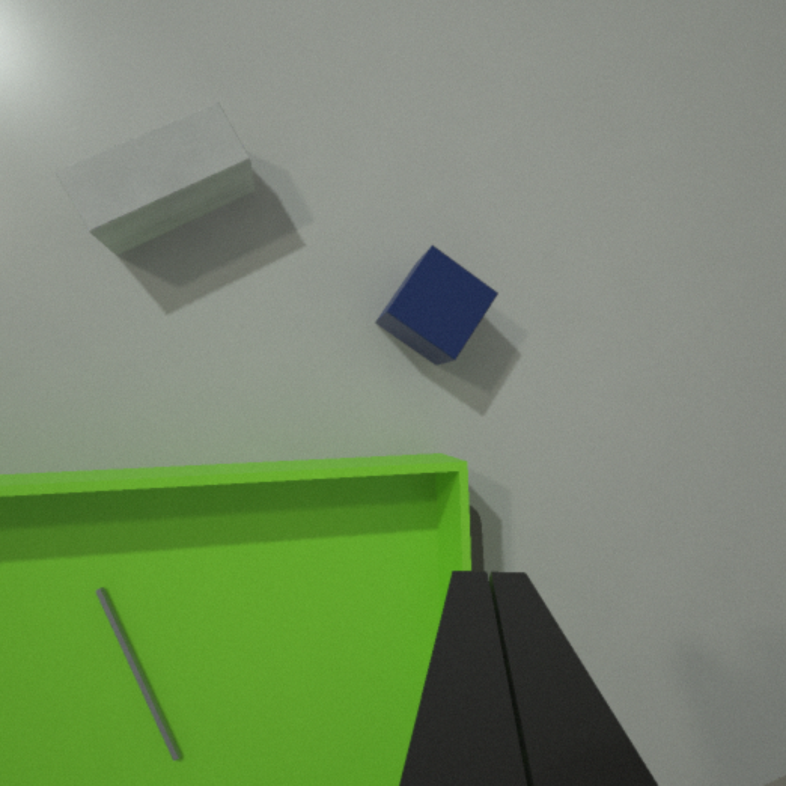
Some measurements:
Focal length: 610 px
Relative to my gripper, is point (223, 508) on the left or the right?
Measured against the claw, point (223, 508) lies left.

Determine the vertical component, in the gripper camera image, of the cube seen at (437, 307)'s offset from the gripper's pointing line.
According to the wrist camera, the cube seen at (437, 307) sits relative to the claw's center line at 0.3 cm up.

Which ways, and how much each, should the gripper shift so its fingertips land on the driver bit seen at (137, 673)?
In the end effector's own frame, reaching the driver bit seen at (137, 673) takes a move of 13.6 cm left, 14.7 cm down and 12.9 cm forward.

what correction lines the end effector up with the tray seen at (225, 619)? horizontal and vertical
Getting the TCP in line with the tray seen at (225, 619) takes 10.2 cm left and 13.3 cm down.

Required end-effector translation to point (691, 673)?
The hand-frame displacement from the fingertips to point (691, 673) is 13.3 cm right, 19.8 cm down and 18.5 cm forward.

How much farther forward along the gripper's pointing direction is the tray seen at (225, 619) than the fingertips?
Along the tool axis, the tray seen at (225, 619) sits beyond the tool tip by 14.7 cm.

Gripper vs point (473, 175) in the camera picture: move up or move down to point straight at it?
For pointing at point (473, 175), the required shift in the wrist image is up.

